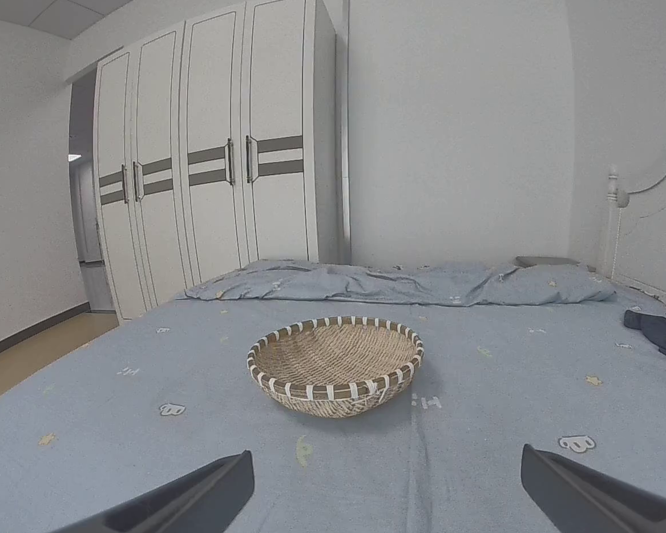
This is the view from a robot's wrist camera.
* **estimated depth of point [335, 108]:** 185 cm
* **point [567, 450] depth value:** 25 cm
* **straight-line distance point [425, 55] to point [567, 450]:** 220 cm
